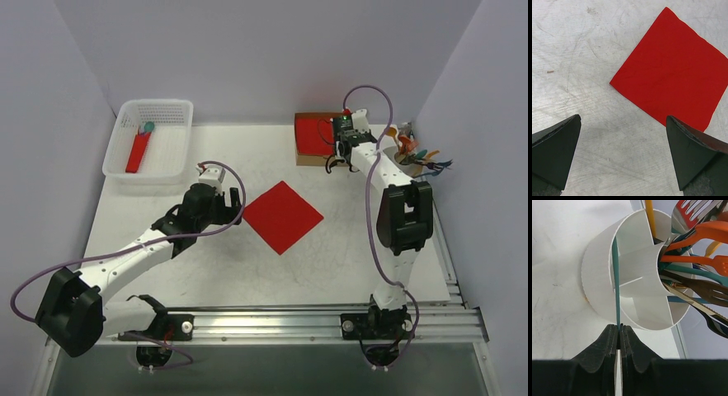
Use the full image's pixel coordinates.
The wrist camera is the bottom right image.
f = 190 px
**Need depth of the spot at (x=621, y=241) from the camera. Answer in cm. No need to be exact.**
26 cm

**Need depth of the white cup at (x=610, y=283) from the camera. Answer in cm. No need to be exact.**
19 cm

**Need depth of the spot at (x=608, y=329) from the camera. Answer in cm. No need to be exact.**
13 cm

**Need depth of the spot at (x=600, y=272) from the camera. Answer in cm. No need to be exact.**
21 cm

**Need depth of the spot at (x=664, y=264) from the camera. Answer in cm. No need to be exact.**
23 cm

